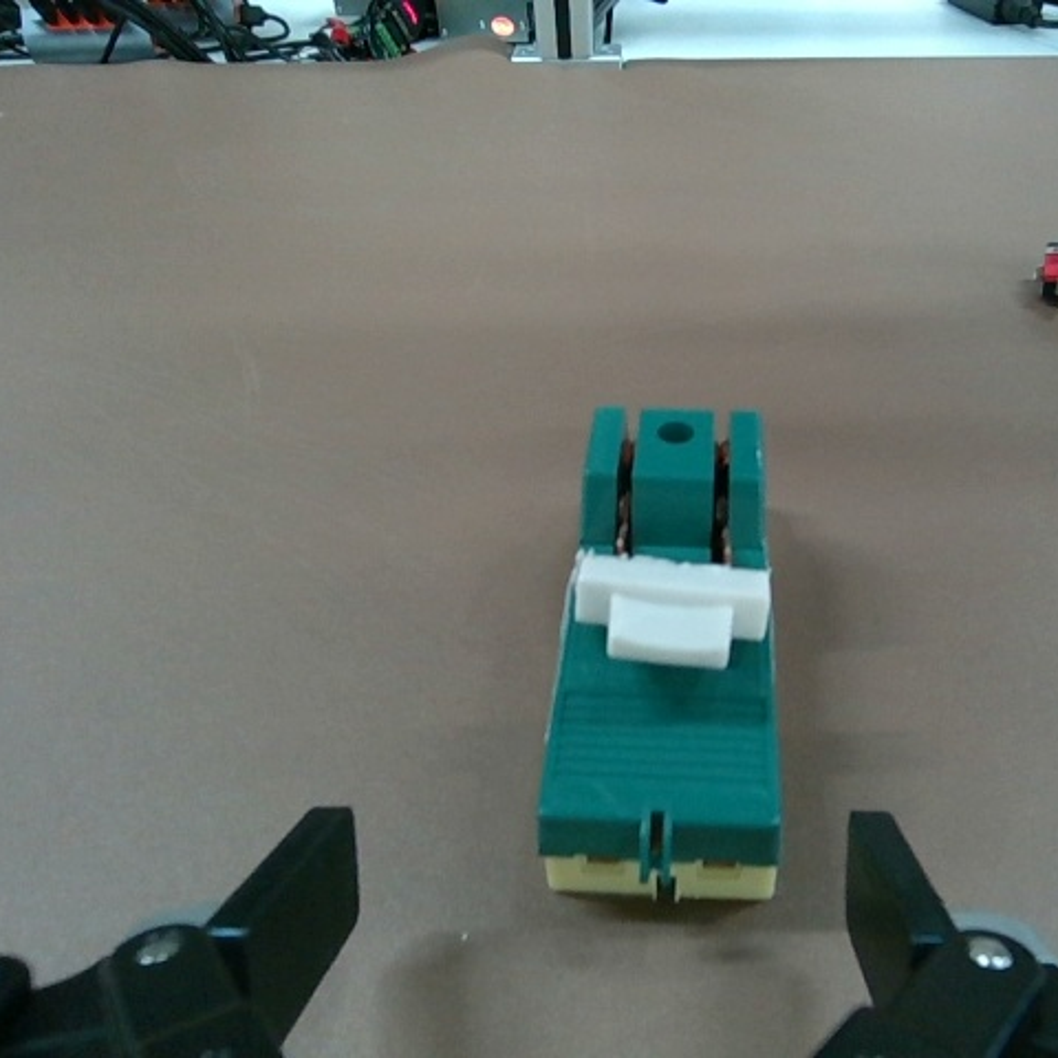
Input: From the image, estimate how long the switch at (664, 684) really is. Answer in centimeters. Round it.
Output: That's around 11 cm.
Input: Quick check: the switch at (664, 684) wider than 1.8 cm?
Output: yes
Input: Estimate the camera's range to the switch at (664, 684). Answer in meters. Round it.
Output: The switch at (664, 684) sits about 0.16 m away.
